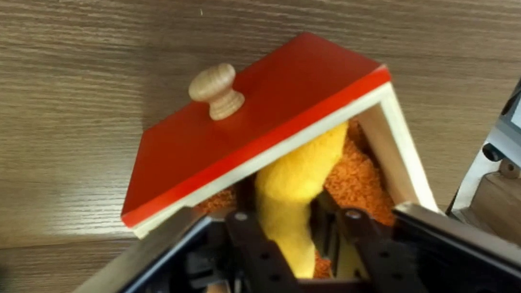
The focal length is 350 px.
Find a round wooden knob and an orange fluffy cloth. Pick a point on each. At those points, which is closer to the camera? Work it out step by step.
Round wooden knob: at (209, 89), depth ≈ 15.4 cm
Orange fluffy cloth: at (355, 187), depth ≈ 17.9 cm
Comparison: 15.4 < 17.9
Answer: round wooden knob
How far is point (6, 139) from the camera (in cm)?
21.4
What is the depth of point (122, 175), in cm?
23.7
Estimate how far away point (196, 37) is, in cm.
19.6
